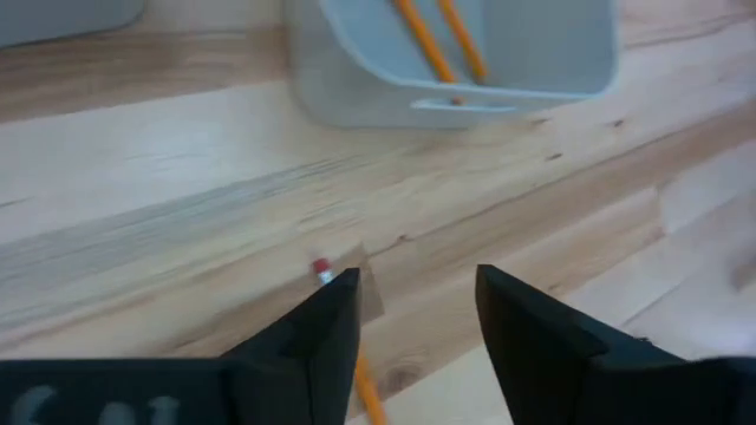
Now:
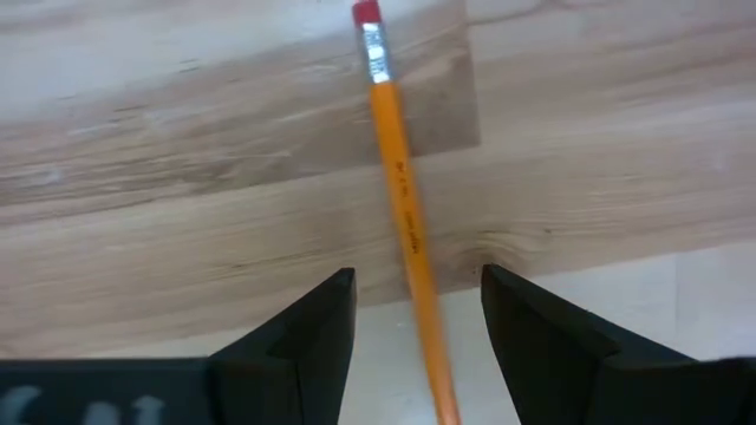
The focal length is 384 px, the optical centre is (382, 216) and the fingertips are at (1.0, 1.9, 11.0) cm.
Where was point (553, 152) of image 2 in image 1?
[419, 308]
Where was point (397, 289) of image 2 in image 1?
[358, 406]
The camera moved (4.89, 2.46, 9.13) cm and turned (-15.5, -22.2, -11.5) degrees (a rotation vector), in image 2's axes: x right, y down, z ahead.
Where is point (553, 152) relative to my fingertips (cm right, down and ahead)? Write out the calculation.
In image 1: (419, 308)
Lens distortion: small
With the camera's turn undone = (419, 308) rotated by (15.5, 22.2, 11.5) degrees = (568, 228)
Disparity in y = 228 − 152 = 76 px
Pixels from centre = 228 − 216 = 12 px
Depth = (focal length × move down − pixels from centre × move ahead) / disparity = (384 × 2.46 − 12 × 9.13) / 76 = (944.64 − 109.56) / 76 = 835.08 / 76 = 11.0 cm
Right of the camera = (x − centre x) × depth / focal length = (553 − 382) × 11.0 / 384 = 4.9 cm
Down from the camera = (y − centre y) × depth / focal length = (152 − 216) × 11.0 / 384 = -1.8 cm
From the fingertips = (right, down, depth) − fingertips = (4.9, -1.8, 11.0) − (1.0, 1.9, 11.0) = (3.9, -3.7, 0.0) cm
Between the fingers? no
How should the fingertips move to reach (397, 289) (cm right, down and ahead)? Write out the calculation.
In image 1: (358, 406)
Lens distortion: small
With the camera's turn undone = (358, 406) rotated by (15.5, 22.2, 11.5) degrees = (480, 300)
Disparity in x = 480 − 397 = 83 px
Pixels from centre = 480 − 382 = 98 px
Depth = (focal length × move right − pixels from centre × move ahead) / disparity = (384 × 4.89 − 98 × 9.13) / 83 = (1877.76 − 894.74) / 83 = 983.02 / 83 = 11.8 cm
Right of the camera = (x − centre x) × depth / focal length = (397 − 382) × 11.8 / 384 = 0.5 cm
Down from the camera = (y − centre y) × depth / focal length = (289 − 216) × 11.8 / 384 = 2.2 cm
From the fingertips = (right, down, depth) − fingertips = (0.5, 2.2, 11.8) − (1.0, 1.9, 11.0) = (-0.5, 0.3, 0.8) cm
Between the fingers? maybe
